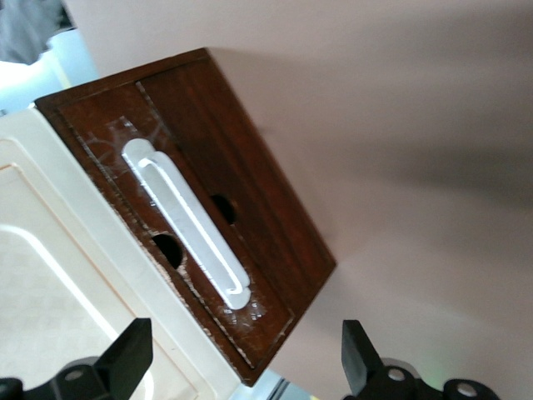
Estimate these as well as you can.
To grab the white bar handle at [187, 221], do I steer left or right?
Pretty sure it's left.

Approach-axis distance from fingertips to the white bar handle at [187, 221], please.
17.1 centimetres along the approach axis.

